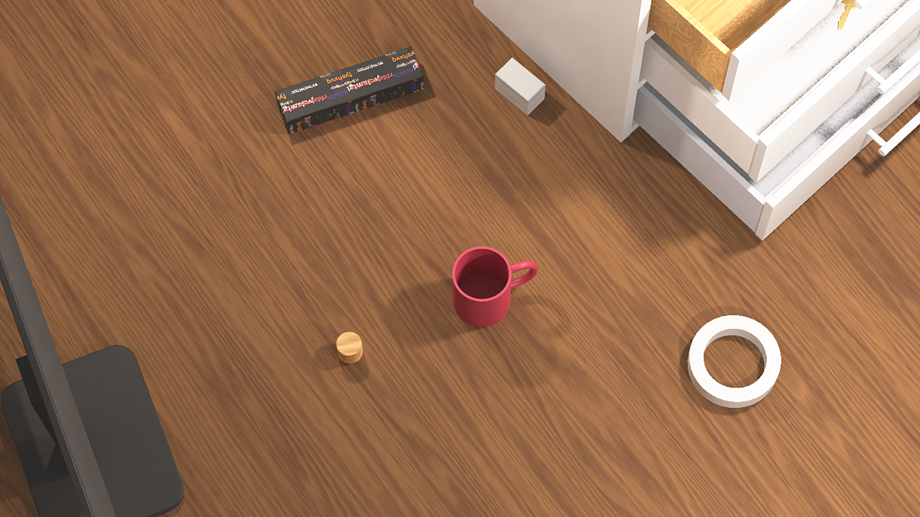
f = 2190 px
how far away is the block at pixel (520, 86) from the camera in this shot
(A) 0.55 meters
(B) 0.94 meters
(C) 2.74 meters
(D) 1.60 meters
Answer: C
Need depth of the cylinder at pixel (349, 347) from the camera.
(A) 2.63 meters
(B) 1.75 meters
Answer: A
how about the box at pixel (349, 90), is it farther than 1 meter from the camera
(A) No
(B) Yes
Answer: B
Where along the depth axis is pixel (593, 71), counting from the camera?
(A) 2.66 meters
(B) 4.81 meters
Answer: A
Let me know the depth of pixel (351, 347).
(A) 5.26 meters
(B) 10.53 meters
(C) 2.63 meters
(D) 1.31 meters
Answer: C
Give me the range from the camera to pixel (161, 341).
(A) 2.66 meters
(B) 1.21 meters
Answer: A
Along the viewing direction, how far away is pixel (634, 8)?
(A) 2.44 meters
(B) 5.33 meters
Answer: A
